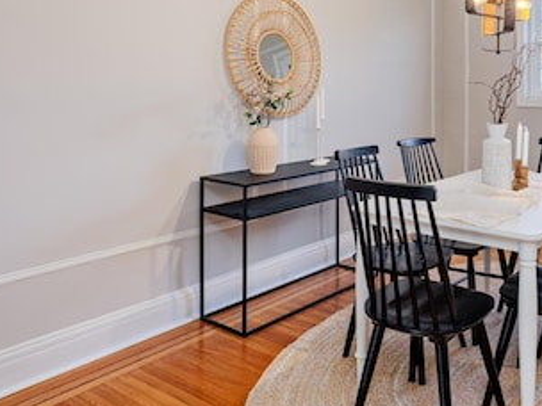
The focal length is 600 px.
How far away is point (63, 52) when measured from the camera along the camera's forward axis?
277 cm

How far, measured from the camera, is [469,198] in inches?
100

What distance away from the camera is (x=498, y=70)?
15.9 feet

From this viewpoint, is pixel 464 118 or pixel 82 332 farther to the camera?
pixel 464 118

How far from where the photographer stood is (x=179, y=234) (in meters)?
3.32

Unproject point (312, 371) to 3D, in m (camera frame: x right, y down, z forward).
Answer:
(0.20, 0.73, 2.72)

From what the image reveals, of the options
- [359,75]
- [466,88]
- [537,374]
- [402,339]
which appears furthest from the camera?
[466,88]

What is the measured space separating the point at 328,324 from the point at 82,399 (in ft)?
3.86

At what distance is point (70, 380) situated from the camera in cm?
286

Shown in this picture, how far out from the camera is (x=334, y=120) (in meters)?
4.07

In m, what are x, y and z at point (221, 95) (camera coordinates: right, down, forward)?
(-0.26, -0.60, 3.38)

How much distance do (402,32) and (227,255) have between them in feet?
7.66

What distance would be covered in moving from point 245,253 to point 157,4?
51.8 inches

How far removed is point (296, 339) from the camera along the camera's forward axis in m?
3.08

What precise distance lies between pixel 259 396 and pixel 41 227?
1176 mm

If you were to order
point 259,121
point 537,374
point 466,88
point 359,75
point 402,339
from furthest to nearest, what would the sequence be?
point 466,88 → point 359,75 → point 259,121 → point 402,339 → point 537,374

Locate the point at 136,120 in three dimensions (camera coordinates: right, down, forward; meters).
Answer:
(-0.64, -0.41, 3.06)

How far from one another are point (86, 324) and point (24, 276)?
0.39 meters

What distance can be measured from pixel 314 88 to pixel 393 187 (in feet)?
6.69

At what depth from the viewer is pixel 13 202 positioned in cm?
272

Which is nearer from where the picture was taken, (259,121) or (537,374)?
(537,374)

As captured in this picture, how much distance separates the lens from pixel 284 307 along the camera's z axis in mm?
3521

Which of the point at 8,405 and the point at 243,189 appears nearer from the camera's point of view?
the point at 8,405
